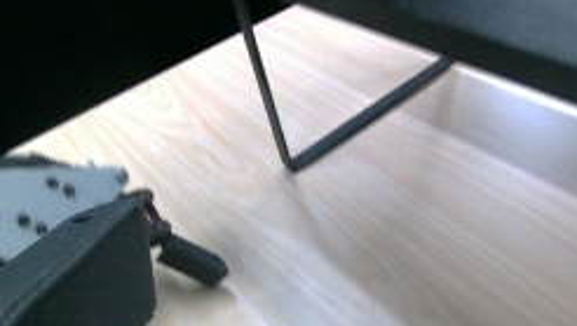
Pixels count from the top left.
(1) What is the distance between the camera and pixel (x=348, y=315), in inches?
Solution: Estimated at 10.6 inches.
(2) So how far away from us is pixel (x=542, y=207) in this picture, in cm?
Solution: Looks like 29.1 centimetres.
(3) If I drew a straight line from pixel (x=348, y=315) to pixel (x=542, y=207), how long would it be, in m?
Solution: Roughly 0.135 metres in a straight line.
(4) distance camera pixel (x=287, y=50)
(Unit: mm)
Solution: I'd estimate 496 millimetres.
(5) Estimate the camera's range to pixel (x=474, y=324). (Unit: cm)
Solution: It's about 24.7 centimetres away.
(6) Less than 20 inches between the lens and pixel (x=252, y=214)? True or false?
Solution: True.
